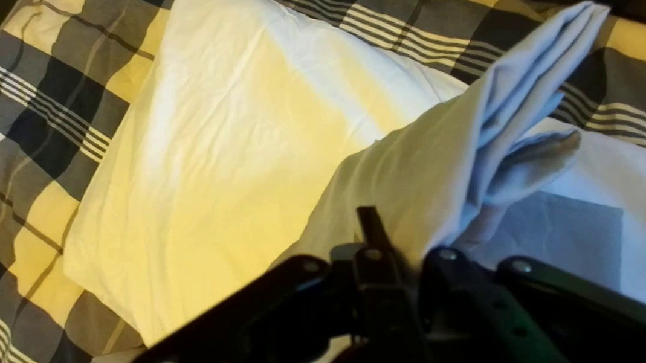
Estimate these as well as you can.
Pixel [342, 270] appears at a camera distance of 12.7 centimeters.
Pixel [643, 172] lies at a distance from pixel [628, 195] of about 2.9 centimeters.
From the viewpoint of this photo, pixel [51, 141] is 68.9 centimeters away.
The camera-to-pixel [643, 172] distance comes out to 39.7 centimeters.
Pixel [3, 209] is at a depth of 67.1 centimeters.
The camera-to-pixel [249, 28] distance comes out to 53.3 centimeters.
